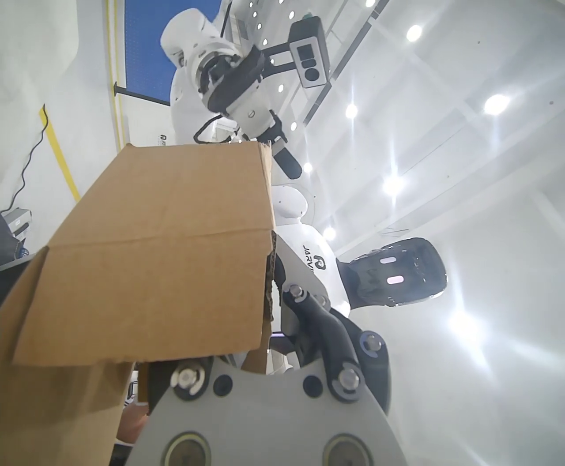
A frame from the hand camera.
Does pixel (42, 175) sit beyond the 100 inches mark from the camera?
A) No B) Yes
A)
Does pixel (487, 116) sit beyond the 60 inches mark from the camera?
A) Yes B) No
A)
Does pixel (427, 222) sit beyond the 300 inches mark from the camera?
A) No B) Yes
A)
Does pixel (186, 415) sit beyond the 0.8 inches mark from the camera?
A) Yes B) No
A)
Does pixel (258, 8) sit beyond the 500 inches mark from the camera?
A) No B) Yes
A)
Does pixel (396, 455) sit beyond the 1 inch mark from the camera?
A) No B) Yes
B)
